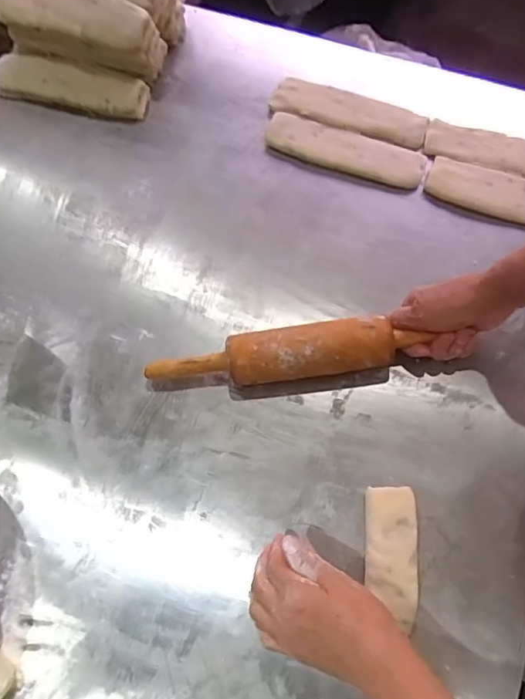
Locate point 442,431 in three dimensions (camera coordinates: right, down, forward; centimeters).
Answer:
(19.0, 8.7, 52.8)

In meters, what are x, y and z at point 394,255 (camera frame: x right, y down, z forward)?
(0.156, -0.109, 0.613)

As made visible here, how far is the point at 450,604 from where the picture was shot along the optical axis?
0.478 metres

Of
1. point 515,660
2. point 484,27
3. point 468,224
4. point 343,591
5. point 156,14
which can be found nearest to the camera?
point 343,591

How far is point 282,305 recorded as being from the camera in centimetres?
69.4

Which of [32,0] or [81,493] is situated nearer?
[81,493]

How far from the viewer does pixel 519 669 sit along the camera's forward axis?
0.450 m

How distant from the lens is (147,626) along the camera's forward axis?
0.490 m

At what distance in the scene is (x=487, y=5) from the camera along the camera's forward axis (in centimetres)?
122.1

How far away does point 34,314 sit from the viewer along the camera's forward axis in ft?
2.000

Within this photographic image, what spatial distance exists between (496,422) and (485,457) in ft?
0.128

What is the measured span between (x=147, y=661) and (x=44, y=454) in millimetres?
236

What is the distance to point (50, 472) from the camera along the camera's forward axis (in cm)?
54.6

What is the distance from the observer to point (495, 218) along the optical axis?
60.8 centimetres

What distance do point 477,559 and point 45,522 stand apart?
1.443 feet

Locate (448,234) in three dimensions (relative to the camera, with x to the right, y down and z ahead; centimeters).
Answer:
(21.9, -13.2, 60.6)

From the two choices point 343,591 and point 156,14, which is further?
point 156,14

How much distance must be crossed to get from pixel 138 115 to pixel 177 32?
127 millimetres

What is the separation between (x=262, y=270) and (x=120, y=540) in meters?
0.361

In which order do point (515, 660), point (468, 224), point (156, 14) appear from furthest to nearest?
point (156, 14), point (468, 224), point (515, 660)

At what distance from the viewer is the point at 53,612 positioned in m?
0.501

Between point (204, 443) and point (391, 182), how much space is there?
0.380 metres

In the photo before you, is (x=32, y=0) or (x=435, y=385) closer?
(x=435, y=385)
